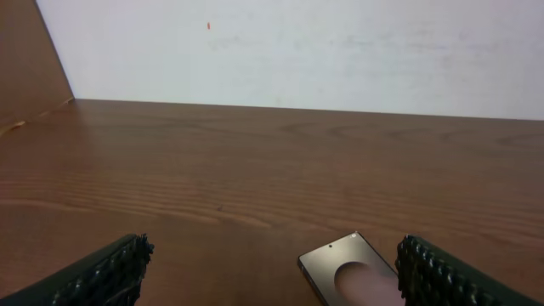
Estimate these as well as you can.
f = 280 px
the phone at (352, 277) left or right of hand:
right
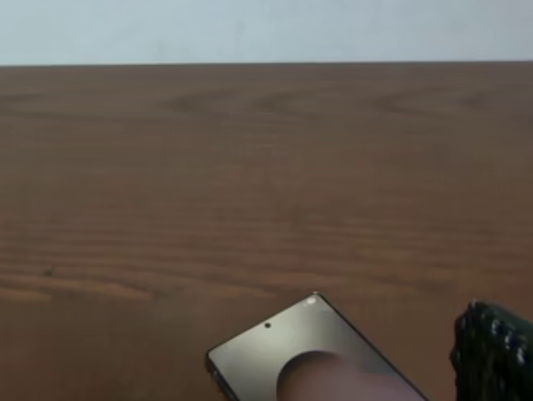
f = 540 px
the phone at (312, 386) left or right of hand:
right
